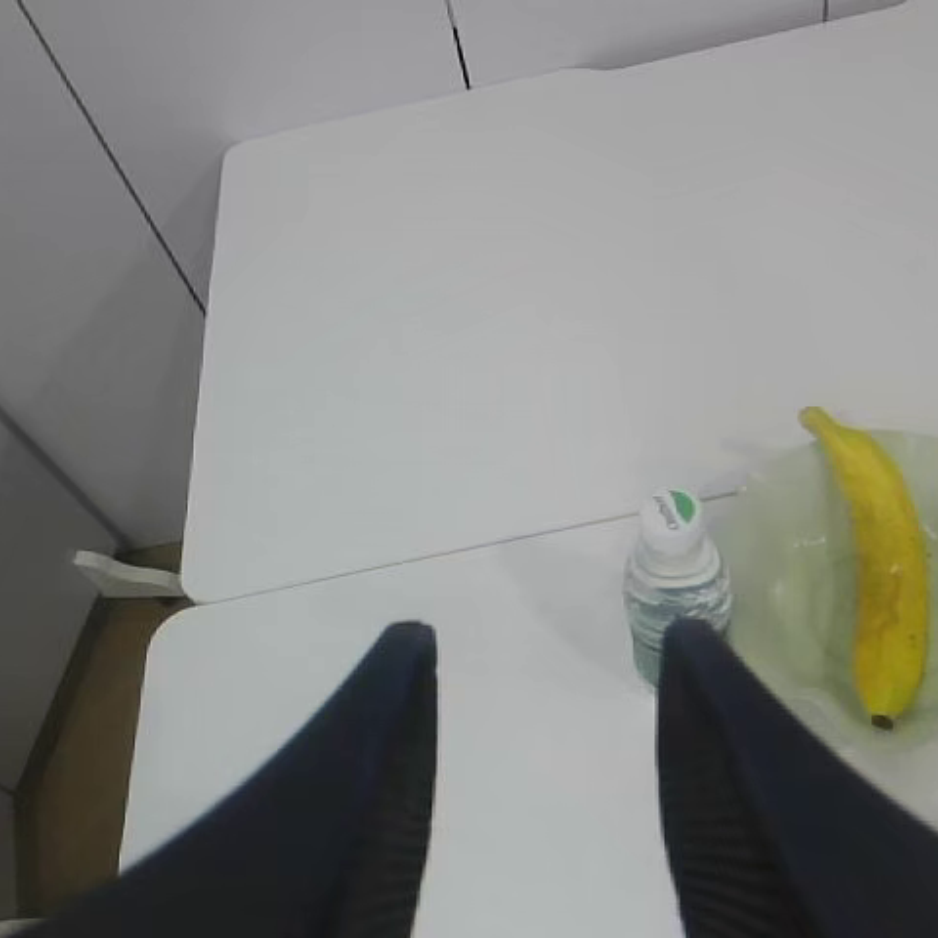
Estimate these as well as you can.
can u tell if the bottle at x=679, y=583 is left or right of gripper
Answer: Right.
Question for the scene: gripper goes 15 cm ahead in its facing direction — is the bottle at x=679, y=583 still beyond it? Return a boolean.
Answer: True
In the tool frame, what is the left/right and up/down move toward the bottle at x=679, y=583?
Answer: 7.4 cm right; 17.9 cm down.
